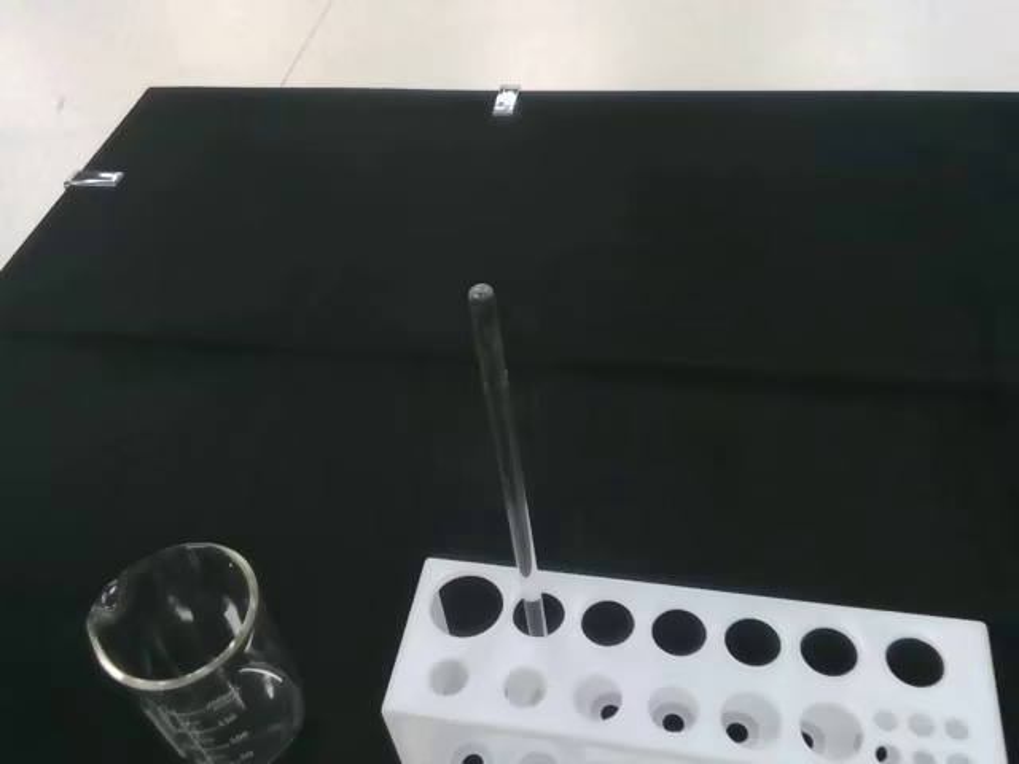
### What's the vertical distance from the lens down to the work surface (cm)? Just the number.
43.9

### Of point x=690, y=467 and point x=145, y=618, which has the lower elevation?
point x=690, y=467

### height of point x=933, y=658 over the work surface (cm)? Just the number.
8.6

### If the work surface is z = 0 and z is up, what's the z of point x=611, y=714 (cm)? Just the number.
7.9

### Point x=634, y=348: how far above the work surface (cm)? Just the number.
0.0

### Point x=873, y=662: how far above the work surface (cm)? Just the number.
8.9

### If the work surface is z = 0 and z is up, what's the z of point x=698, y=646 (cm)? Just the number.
8.1

